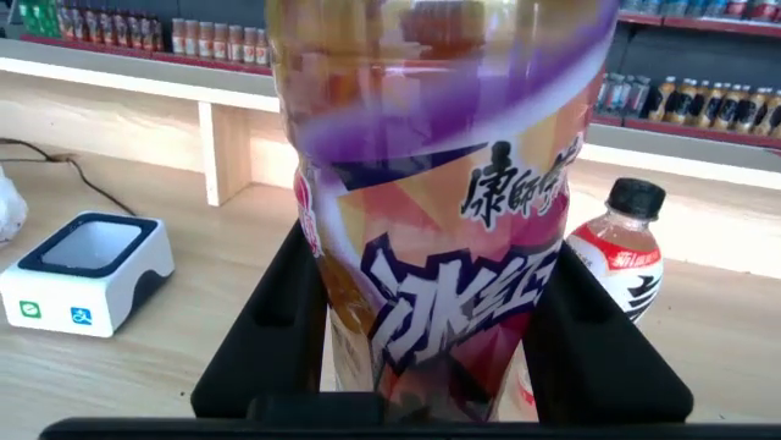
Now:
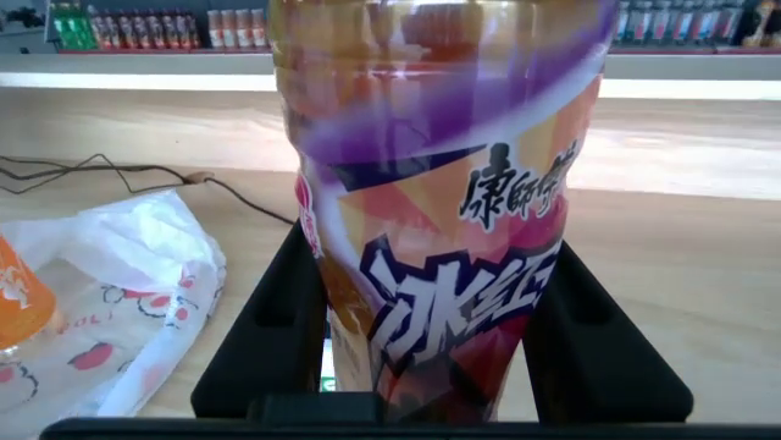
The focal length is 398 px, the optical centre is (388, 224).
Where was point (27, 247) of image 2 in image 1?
out of view
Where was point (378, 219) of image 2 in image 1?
moved
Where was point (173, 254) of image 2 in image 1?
out of view
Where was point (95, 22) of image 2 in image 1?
[61, 12]
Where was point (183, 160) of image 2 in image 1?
[57, 142]
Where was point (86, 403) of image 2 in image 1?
out of view
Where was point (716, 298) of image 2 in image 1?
hidden
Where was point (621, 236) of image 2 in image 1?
hidden
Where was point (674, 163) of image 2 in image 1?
hidden
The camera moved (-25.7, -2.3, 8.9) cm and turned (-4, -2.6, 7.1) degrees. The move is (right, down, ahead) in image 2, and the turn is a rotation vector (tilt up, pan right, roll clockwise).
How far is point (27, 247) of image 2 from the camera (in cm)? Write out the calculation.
Same point in image 1: out of view, so can't triangulate
Estimated depth ~ 40.1 cm
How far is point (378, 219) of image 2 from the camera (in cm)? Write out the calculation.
Same point in image 1: it moved, so can't triangulate
Estimated depth ~ 7.1 cm
